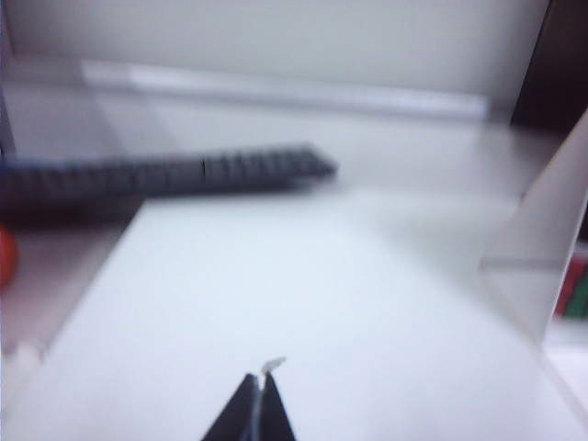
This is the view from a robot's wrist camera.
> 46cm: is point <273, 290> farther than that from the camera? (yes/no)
No
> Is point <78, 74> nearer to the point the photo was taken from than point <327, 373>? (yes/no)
No
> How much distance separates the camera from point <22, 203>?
About 41cm
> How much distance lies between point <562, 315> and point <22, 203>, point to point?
About 49cm
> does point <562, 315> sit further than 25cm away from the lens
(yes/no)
Yes
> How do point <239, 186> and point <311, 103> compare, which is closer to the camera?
Point <239, 186>
